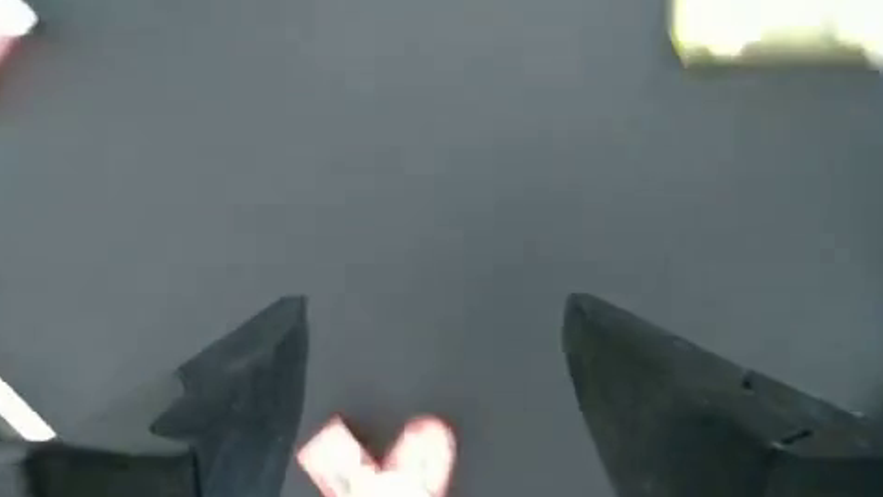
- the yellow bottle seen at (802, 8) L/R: right
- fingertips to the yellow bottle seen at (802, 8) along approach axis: 97 mm
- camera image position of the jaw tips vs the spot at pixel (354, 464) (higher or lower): higher
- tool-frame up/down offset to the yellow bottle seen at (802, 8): 51 mm up
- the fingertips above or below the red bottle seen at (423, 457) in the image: above
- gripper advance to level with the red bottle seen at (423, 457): 83 mm
